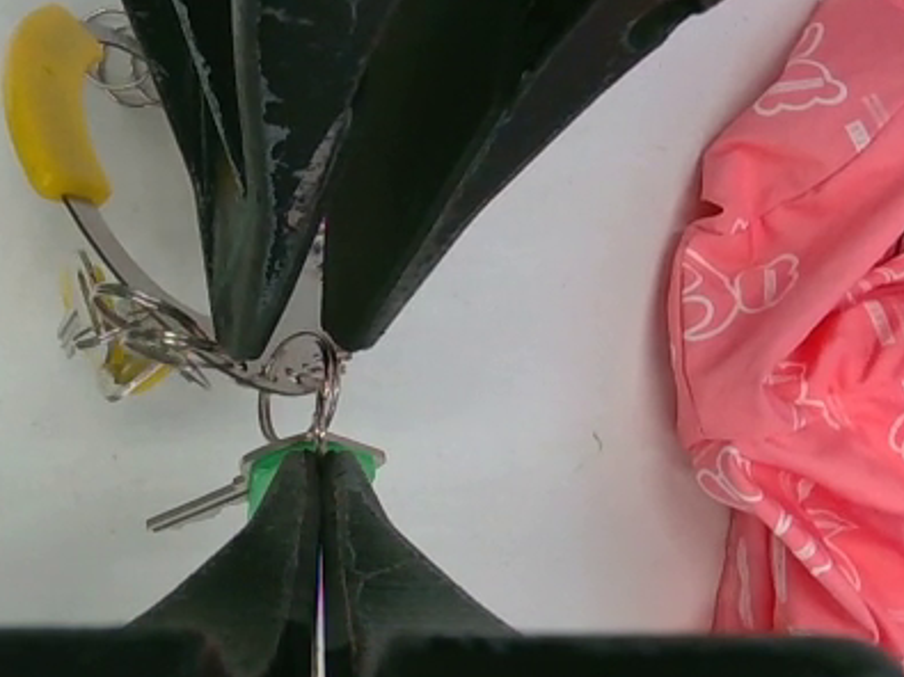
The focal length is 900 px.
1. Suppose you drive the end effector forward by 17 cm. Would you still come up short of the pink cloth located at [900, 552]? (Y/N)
N
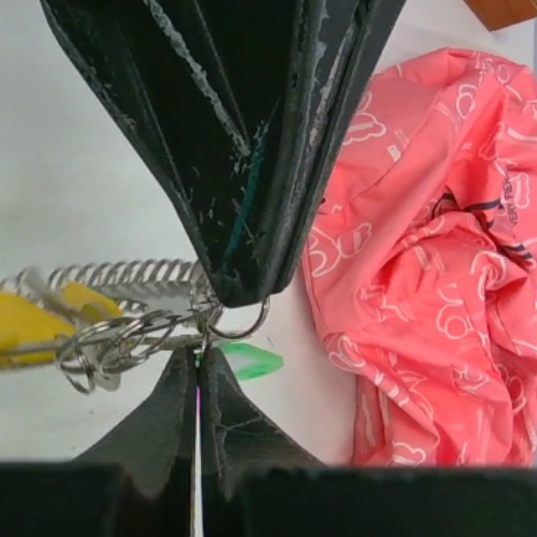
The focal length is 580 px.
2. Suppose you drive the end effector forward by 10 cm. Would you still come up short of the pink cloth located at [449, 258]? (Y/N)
Y
